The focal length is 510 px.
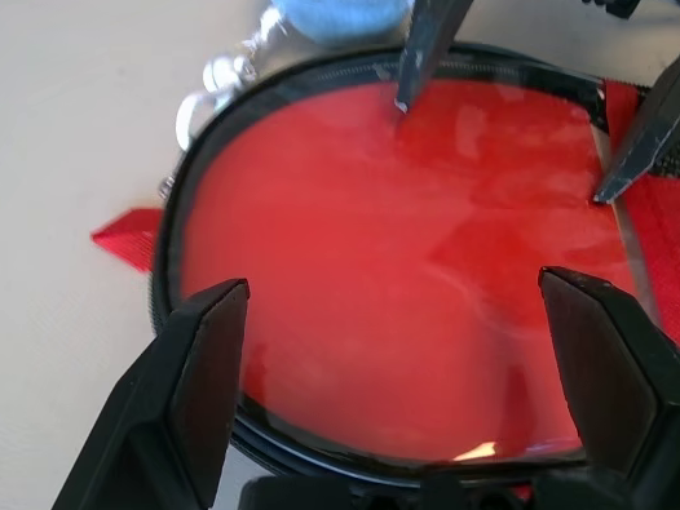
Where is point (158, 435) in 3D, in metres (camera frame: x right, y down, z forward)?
(-0.027, 0.027, 0.076)

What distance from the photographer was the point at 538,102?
0.20 m

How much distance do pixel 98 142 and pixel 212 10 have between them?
95 millimetres

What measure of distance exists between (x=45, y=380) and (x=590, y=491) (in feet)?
0.55

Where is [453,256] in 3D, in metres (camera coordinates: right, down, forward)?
(0.038, 0.000, 0.170)

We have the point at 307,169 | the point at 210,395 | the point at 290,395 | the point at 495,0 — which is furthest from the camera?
the point at 495,0

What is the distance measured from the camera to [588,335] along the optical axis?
94mm

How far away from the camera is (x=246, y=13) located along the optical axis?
0.26m

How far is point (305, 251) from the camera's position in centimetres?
17.3

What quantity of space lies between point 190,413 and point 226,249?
0.314 feet

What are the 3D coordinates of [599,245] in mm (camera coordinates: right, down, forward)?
(86, -3, 166)

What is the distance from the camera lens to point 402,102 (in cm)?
19.0

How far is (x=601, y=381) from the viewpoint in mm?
88

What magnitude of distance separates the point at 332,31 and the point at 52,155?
0.432 ft

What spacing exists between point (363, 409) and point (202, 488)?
6.5cm

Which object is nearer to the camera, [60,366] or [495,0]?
[60,366]

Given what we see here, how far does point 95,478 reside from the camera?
0.07m

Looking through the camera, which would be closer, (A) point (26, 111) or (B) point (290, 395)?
(B) point (290, 395)

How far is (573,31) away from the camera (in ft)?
0.81

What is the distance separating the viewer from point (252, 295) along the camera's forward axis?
0.541ft

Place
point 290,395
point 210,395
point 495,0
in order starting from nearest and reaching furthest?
point 210,395
point 290,395
point 495,0

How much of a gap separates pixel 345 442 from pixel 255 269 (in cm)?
6.3

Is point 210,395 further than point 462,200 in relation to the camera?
No
